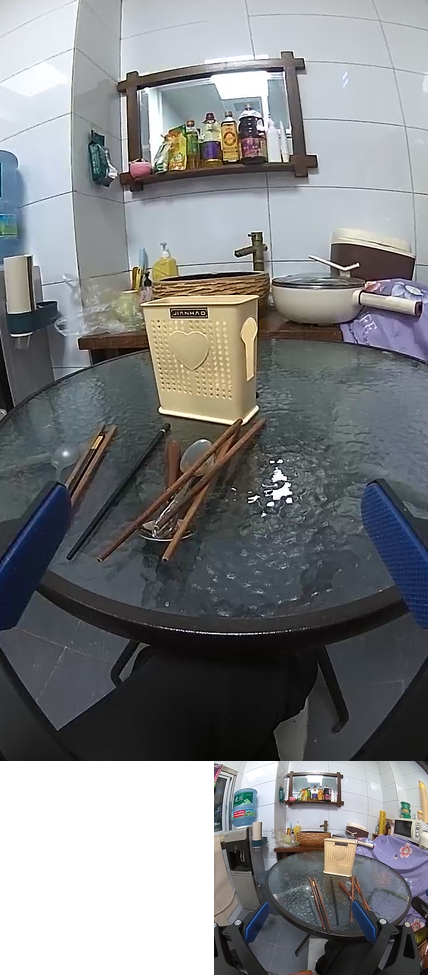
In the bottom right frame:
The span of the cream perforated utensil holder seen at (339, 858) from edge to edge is 13 centimetres.
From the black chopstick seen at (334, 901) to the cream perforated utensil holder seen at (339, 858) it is 20 centimetres.
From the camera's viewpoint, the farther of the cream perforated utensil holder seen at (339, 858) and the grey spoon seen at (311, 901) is the cream perforated utensil holder.
